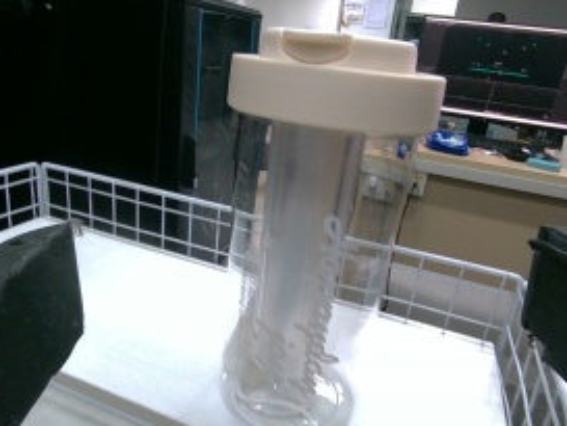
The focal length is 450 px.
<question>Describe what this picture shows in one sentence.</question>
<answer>A clear bottle with a cream lid stands on a white surface edged by a wire rail, between dark gripper fingers, with a desk and a screen in the background.</answer>
<question>How far away does pixel (148, 34) sit from the point where this was shot? A rough figure will do. Use a full sentence.</question>
<answer>Pixel (148, 34) is at a depth of 1271 mm.</answer>
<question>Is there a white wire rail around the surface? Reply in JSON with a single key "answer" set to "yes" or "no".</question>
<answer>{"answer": "yes"}</answer>
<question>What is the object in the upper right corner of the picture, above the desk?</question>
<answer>A monitor with a dark screen</answer>
